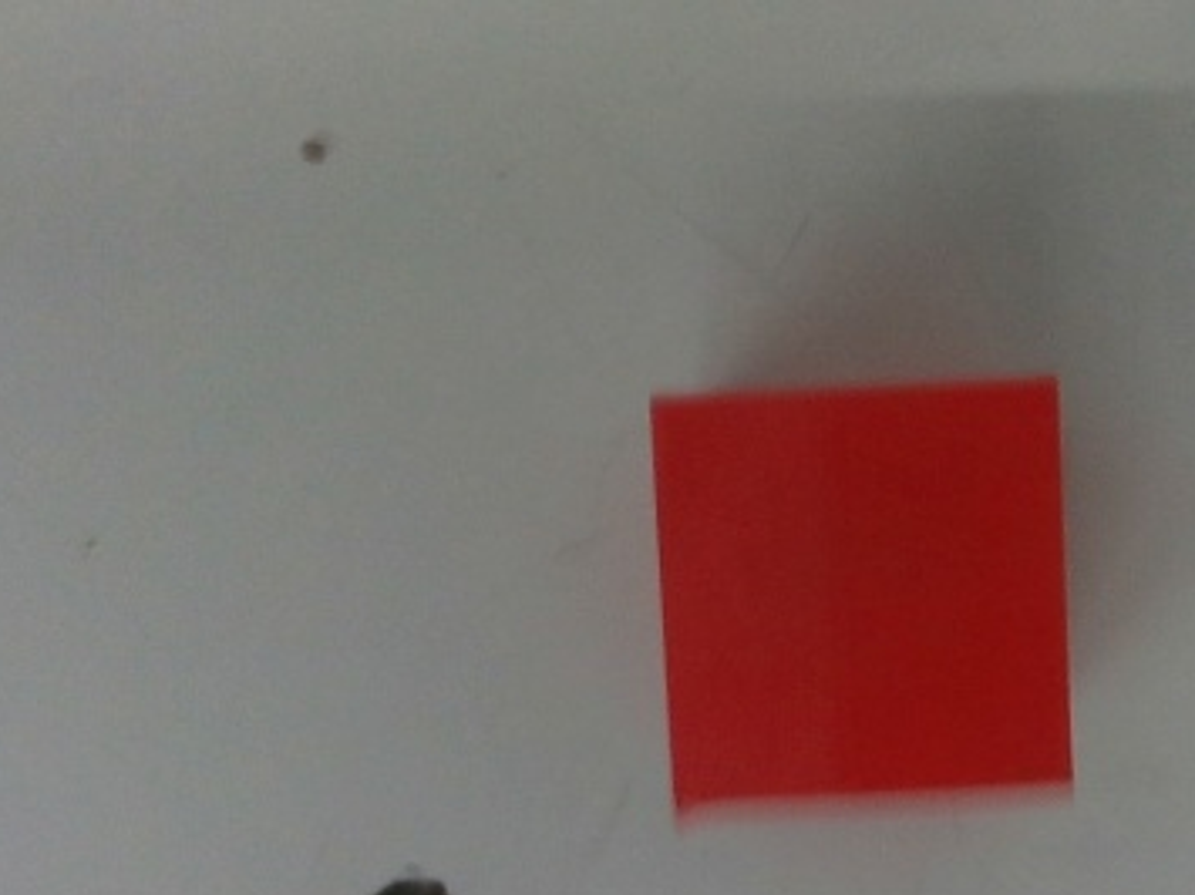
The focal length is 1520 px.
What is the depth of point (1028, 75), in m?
0.230
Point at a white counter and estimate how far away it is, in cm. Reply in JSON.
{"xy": [169, 506], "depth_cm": 23.3}
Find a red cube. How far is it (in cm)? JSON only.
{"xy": [863, 597], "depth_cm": 17.4}
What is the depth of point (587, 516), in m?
0.232
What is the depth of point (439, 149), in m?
0.230
